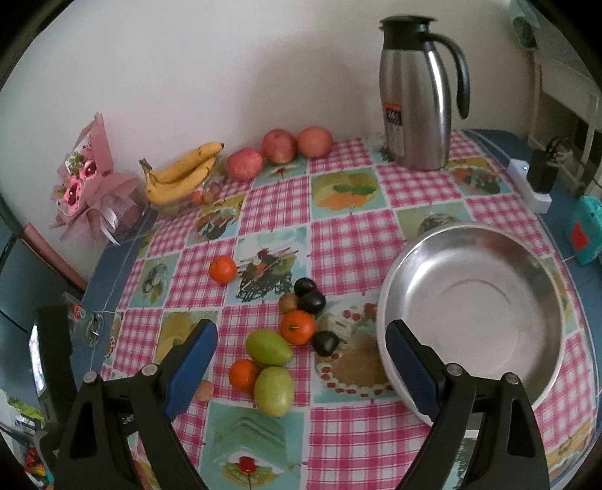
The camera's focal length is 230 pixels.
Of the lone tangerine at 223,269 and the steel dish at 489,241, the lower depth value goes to the steel dish.
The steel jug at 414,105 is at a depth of 260 millimetres.
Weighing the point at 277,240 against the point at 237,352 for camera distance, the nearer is the point at 237,352.
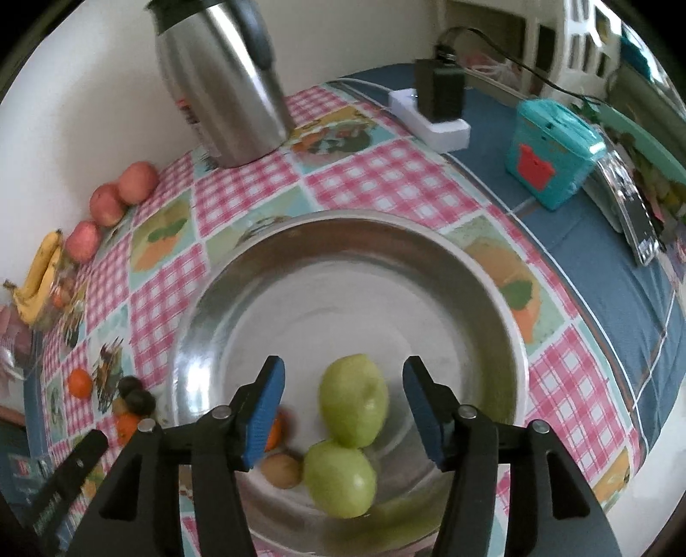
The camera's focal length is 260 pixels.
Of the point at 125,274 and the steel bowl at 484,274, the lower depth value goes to the steel bowl at 484,274.
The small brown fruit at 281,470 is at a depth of 130 millimetres.
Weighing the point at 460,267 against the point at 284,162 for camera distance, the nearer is the point at 460,267.
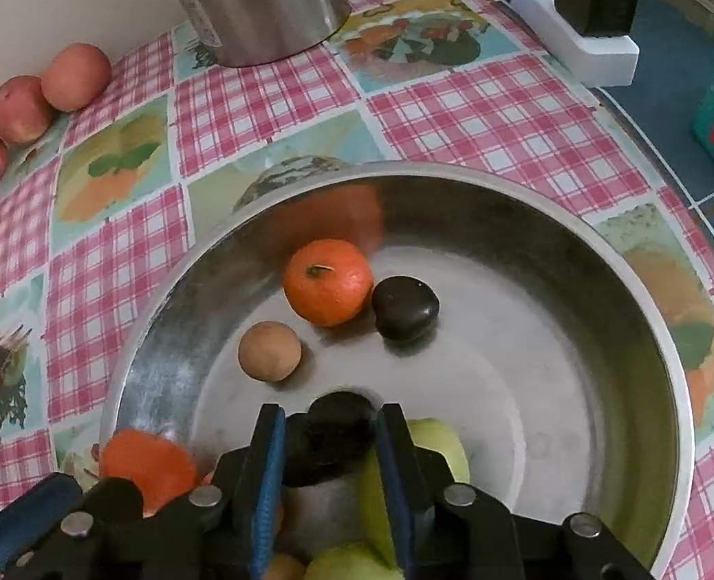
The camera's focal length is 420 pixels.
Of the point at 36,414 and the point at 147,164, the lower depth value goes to the point at 36,414.
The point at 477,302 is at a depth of 173 millimetres.
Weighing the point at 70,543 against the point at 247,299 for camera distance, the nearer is the point at 70,543.
